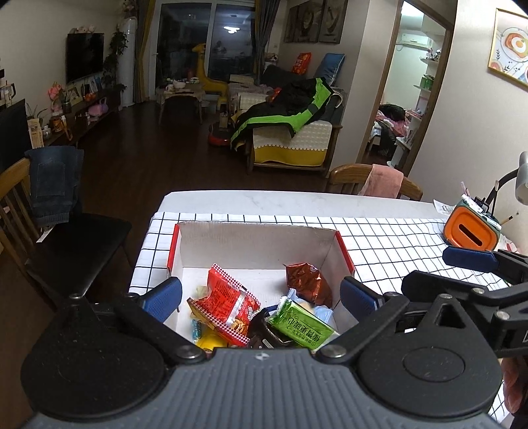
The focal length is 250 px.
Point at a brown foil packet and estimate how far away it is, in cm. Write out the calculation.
Position in the image: (303, 277)
Edges: (302, 298), (318, 269)
Apparent size = √((318 - 302)² + (298 - 269)²) = 33 px
True size ≈ 5.5 cm
Depth = focal length × true size / apparent size = 250 × 5.5 / 33 = 41.7 cm
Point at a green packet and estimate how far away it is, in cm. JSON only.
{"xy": [294, 320], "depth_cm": 32.6}
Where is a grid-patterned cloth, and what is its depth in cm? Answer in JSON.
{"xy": [385, 249], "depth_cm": 56.9}
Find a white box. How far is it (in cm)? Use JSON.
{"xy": [253, 253], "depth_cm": 44.2}
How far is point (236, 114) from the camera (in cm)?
247.3
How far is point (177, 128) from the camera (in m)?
2.932
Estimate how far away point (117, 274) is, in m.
1.146
